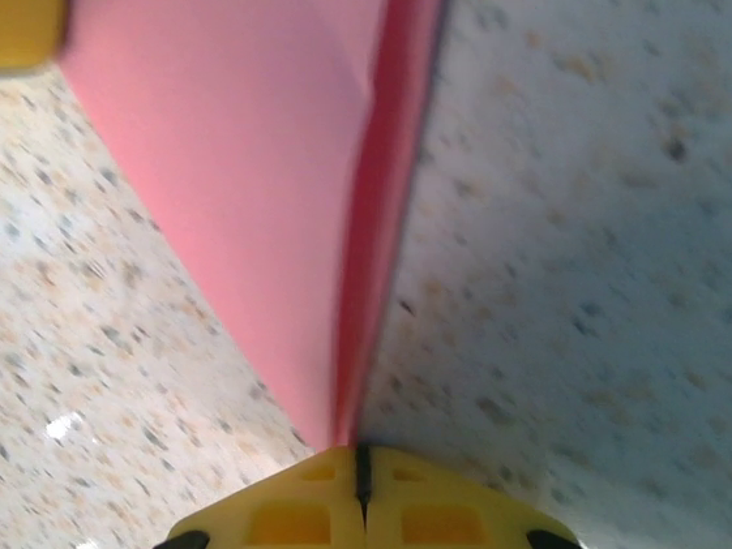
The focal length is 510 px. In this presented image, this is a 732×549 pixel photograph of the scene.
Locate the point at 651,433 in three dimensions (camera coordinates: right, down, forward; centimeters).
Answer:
(4.1, 2.3, 7.3)

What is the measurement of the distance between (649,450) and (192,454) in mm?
88

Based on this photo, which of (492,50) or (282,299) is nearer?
(492,50)

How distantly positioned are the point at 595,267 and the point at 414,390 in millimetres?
34

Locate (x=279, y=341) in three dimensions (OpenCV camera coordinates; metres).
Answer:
(-0.015, 0.012, 0.089)

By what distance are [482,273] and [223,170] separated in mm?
43

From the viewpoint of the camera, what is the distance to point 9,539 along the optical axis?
0.503 ft

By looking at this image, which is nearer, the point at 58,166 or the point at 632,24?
the point at 632,24

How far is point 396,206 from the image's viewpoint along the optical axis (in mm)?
74

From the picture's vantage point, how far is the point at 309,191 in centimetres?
7.7

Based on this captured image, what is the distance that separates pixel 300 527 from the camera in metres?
0.07

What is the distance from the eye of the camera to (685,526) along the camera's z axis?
0.248 feet

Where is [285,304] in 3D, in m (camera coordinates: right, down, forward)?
(-0.014, 0.005, 0.086)

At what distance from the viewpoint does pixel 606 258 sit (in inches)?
2.65

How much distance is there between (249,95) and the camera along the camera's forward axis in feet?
0.25

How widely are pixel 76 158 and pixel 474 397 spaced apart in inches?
3.24

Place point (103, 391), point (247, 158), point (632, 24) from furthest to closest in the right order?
point (103, 391)
point (247, 158)
point (632, 24)

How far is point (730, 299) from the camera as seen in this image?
64 millimetres

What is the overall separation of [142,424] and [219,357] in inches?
1.24

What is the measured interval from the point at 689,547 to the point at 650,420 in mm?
23

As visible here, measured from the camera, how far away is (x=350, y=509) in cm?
6.8

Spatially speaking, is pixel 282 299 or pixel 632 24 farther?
pixel 282 299

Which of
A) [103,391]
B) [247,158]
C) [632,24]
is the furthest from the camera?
[103,391]
